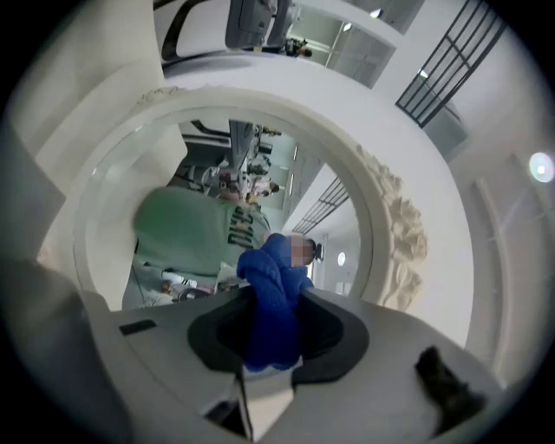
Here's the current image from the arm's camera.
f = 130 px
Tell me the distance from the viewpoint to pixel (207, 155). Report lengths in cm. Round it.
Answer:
88cm
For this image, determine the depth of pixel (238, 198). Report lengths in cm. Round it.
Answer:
72cm
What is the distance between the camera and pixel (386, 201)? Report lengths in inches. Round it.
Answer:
7in
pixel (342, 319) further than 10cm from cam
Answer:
Nope
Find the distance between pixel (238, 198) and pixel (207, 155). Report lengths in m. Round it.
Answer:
0.53m
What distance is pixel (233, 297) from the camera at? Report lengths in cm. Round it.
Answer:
8cm
